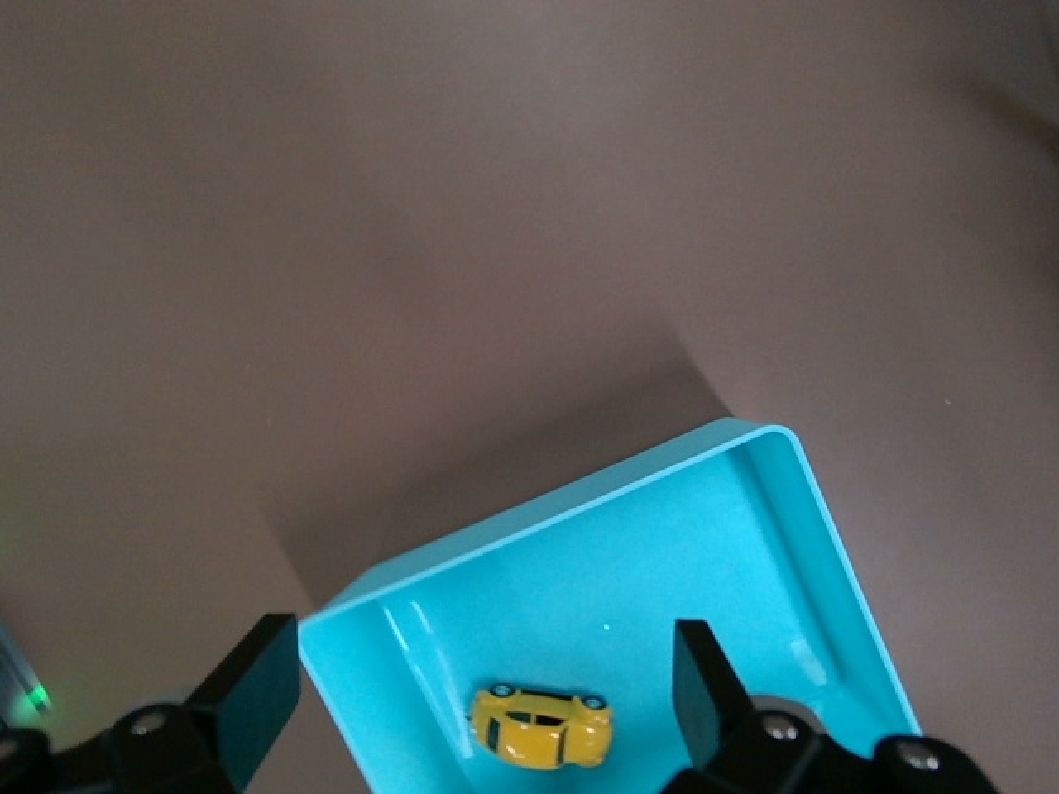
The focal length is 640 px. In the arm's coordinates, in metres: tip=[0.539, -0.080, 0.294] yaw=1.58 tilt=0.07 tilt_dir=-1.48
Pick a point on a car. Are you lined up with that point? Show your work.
Car: pixel (541, 730)
Spot straight below the gripper: (544, 431)
Offset right in the image ≈ -0.002 m
Offset up in the image ≈ -0.210 m
Image right, in the arm's axes = (cos(yaw), sin(yaw)) = (cos(1.58), sin(1.58)) = (-0.009, 1.000)
Image up, in the arm's axes = (-sin(yaw), cos(yaw)) = (-1.000, -0.009)
Move = offset right × image right + offset up × image up = -0.002 × (-0.009, 1.000) + (-0.210) × (-1.000, -0.009) = (0.210, 0.000) m
New position = tip + move = (0.539, -0.080) + (0.210, 0.000) = (0.749, -0.080) m
Distance to move = √(0.210² + 0.000²) = 0.210 m
Lined up (within 0.02 m)? 0.210 ≥ 0.02, so no
